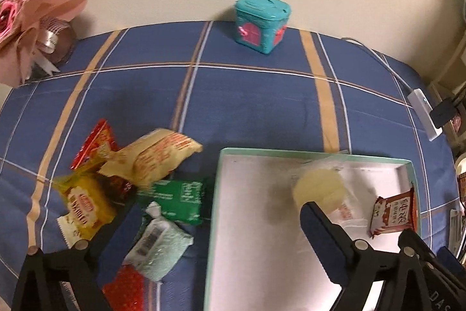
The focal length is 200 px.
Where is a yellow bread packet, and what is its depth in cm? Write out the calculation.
Location: (157, 154)
Edges: (138, 139), (162, 178)
Size in pixels = √((162 - 138)² + (178 - 139)²) = 46 px
True size ≈ 4.6 cm
Depth = focal length × true size / size in pixels = 200 × 4.6 / 46 = 20.0 cm
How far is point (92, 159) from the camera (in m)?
0.189
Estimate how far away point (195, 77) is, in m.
0.285
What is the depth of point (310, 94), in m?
0.269
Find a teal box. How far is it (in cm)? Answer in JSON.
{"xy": [262, 17], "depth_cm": 24.4}
